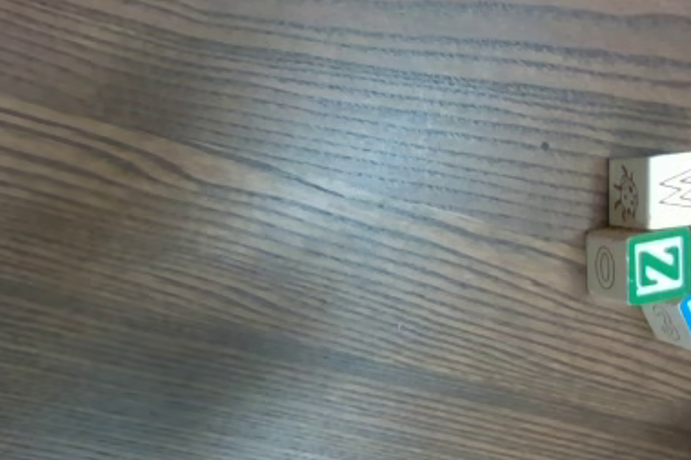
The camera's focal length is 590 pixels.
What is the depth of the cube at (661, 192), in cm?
24.2
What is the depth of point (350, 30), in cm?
23.9
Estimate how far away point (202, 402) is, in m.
0.26
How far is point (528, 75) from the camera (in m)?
0.26
